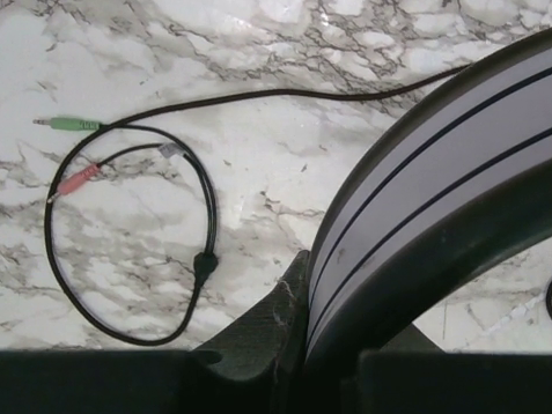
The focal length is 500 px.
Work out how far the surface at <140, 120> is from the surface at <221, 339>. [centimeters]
about 31.6 cm
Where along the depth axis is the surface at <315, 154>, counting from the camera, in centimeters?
about 35.5 cm
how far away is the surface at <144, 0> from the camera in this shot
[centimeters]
about 35.1 cm
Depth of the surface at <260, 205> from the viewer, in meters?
about 0.374 m
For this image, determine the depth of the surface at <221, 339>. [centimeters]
about 8.3 cm
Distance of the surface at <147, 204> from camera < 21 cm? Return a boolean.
false
